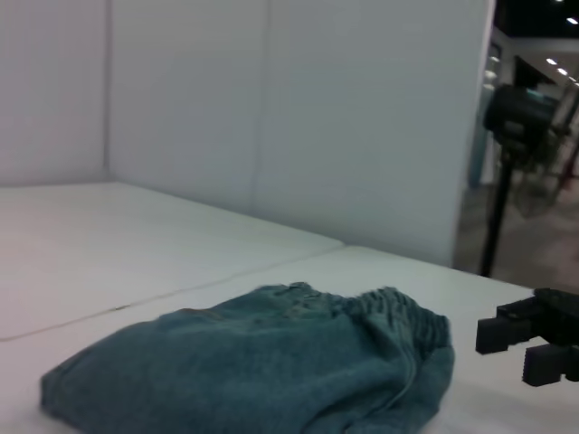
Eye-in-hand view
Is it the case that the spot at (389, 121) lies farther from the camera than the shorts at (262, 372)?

Yes

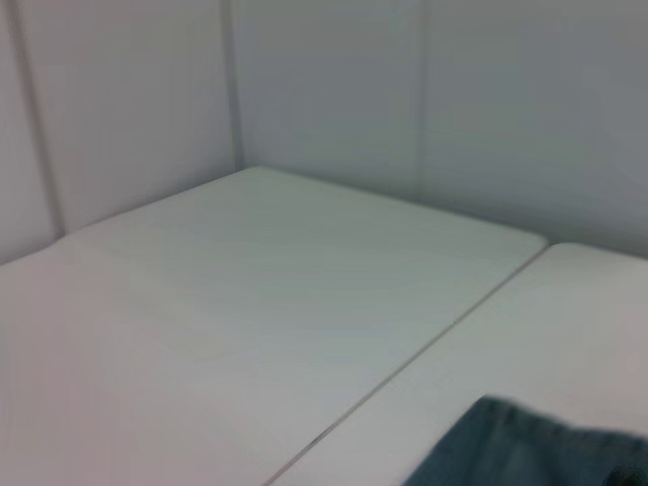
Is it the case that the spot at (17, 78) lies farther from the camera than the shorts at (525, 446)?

Yes

